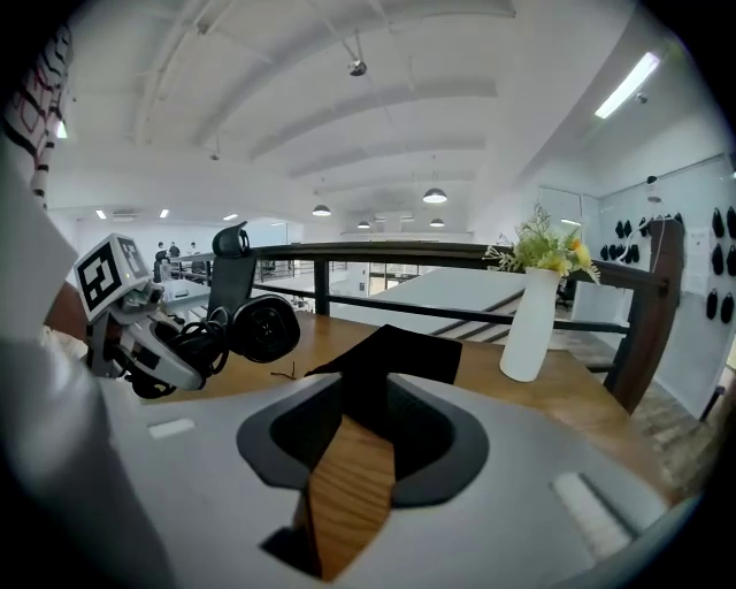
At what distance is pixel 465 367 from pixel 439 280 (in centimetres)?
179.3

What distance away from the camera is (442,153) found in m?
3.25

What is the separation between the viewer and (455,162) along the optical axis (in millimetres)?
3416

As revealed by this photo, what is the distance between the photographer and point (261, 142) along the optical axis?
9.896 feet

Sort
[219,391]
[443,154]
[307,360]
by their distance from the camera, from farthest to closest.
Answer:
[443,154] > [307,360] > [219,391]

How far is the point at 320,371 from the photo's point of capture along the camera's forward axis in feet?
1.15

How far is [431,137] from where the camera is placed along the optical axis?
2.87 m

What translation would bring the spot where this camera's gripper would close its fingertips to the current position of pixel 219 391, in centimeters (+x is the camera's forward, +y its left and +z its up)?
(15.0, 28.4, -15.0)

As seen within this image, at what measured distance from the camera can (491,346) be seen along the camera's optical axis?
17.96 inches

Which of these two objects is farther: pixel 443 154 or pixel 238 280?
pixel 443 154

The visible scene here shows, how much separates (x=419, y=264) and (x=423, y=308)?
0.558ft

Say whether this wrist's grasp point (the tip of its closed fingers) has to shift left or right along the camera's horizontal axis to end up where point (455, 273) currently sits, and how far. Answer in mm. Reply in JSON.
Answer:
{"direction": "right", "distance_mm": 1103}

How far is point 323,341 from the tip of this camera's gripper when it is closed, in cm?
42.6

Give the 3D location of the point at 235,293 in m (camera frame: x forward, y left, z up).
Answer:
(0.734, 0.634, -0.018)

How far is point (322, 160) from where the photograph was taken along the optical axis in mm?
3954

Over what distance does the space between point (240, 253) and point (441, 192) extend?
13.192 ft

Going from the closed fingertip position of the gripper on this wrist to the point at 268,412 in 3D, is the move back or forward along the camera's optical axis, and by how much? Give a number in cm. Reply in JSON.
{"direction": "back", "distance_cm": 5.6}

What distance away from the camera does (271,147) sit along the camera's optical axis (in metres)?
3.29

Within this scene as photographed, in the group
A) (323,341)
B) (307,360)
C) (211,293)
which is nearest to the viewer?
(307,360)

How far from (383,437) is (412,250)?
53.6 cm

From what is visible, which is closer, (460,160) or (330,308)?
(330,308)

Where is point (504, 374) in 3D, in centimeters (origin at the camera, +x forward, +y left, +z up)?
(33.2, -33.7, -20.5)

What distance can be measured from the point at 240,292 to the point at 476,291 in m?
2.22

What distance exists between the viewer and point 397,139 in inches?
122.09

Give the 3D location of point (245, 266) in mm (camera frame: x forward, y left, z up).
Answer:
(737, 574, 115)

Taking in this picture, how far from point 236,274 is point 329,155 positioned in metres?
4.54
